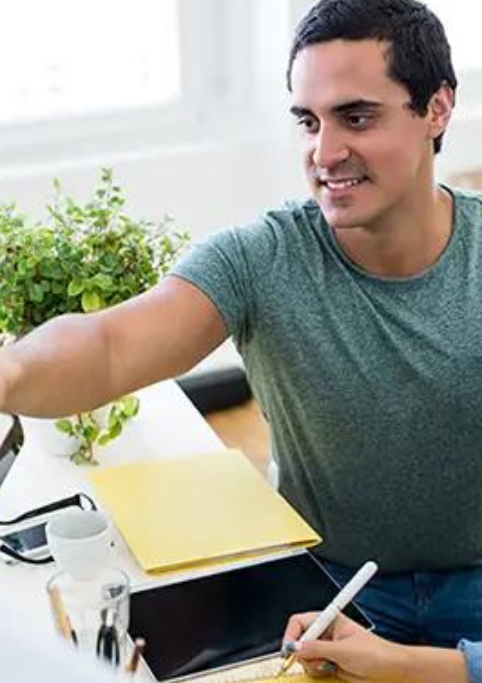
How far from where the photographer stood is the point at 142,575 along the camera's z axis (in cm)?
136

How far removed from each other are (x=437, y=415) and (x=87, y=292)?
49cm

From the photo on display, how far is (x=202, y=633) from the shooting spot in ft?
4.05

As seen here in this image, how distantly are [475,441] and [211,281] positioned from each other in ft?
1.34

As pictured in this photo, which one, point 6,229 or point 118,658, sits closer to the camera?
point 118,658

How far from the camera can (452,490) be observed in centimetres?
164

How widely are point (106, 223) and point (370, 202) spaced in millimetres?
377

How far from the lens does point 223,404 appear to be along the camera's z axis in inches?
144

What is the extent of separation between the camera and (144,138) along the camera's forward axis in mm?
3423

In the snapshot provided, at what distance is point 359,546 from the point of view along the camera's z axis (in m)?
1.67

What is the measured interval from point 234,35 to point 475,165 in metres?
0.77

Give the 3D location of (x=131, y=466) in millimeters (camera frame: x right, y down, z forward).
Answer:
(-144, 164, 1604)

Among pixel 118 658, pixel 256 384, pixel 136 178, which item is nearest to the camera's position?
pixel 118 658

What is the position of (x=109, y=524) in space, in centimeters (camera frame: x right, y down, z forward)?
(-15, 21, 143)

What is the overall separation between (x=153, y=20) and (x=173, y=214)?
51 centimetres

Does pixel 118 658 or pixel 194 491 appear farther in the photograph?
pixel 194 491

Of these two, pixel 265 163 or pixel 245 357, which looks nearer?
pixel 245 357

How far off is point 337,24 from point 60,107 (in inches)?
71.3

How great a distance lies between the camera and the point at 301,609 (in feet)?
4.21

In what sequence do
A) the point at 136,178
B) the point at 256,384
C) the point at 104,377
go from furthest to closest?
the point at 136,178 > the point at 256,384 > the point at 104,377

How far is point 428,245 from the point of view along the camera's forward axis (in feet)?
5.44

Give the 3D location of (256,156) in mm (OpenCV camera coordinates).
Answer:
(42, -509, 3459)

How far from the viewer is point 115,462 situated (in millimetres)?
1679
